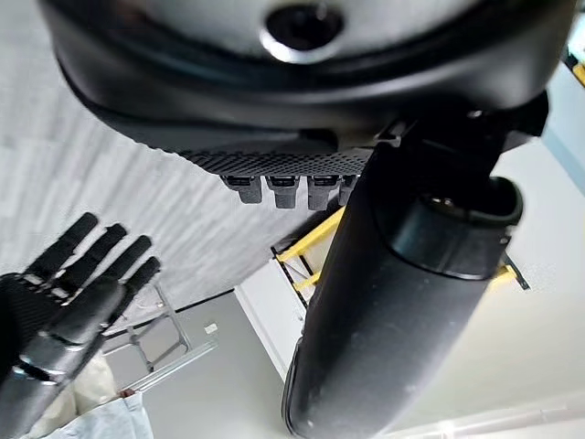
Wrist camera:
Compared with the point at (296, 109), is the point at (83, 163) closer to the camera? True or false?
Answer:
False
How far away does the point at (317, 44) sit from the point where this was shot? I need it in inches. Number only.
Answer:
1.7
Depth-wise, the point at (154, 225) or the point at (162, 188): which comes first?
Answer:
point at (162, 188)
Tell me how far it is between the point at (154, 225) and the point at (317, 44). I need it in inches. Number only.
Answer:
56.3
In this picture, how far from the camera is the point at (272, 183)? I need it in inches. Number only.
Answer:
5.3
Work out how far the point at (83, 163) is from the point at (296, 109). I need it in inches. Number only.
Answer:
39.5
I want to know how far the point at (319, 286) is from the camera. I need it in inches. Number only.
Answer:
3.0
